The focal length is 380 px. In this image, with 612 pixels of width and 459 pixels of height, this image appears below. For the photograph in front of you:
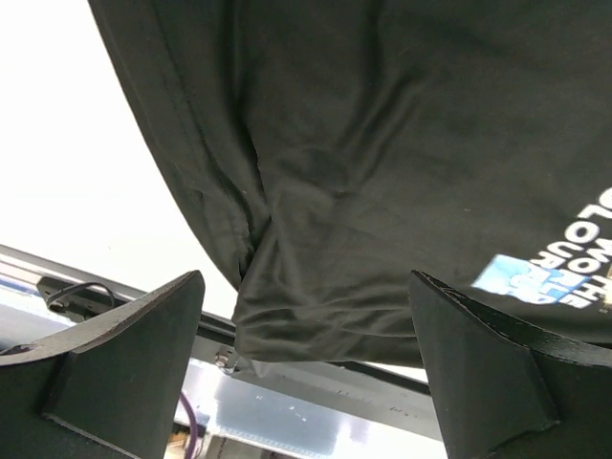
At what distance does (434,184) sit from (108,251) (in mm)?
254

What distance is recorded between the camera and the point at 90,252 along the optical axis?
305 mm

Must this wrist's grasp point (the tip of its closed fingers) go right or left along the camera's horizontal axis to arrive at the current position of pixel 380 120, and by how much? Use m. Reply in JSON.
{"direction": "right", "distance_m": 0.030}

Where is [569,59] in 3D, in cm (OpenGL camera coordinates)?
(8.1, 5.4, -11.5)

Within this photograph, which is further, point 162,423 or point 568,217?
point 568,217

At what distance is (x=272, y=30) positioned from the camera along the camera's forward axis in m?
0.13

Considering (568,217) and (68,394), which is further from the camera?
(568,217)

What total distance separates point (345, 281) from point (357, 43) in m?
0.15

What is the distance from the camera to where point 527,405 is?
0.226 ft

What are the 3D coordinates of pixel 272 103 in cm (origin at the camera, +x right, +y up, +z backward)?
(-1.4, 5.2, -14.9)

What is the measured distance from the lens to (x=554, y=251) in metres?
0.18

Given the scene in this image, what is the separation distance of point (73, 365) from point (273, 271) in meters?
0.17

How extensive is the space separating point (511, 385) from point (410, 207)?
115mm

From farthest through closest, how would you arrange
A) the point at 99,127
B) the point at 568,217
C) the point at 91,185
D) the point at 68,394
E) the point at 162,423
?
1. the point at 91,185
2. the point at 99,127
3. the point at 568,217
4. the point at 162,423
5. the point at 68,394

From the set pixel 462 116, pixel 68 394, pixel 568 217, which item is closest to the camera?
pixel 68 394

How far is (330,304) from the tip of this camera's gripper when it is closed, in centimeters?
12.2

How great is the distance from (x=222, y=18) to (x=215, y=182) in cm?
7.8

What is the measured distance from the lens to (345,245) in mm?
213

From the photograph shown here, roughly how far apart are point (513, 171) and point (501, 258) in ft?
0.20

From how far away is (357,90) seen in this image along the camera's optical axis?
14.0 cm

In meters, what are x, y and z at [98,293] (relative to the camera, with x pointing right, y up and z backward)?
(-0.199, -0.055, -0.354)

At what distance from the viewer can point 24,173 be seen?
241mm

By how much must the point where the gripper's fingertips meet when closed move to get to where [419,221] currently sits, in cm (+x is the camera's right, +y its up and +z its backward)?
(5.7, 2.4, -3.8)

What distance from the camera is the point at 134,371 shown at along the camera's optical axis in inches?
3.62

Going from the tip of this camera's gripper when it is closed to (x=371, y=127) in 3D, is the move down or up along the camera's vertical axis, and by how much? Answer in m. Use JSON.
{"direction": "up", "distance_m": 0.061}

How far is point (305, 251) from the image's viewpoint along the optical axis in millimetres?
222
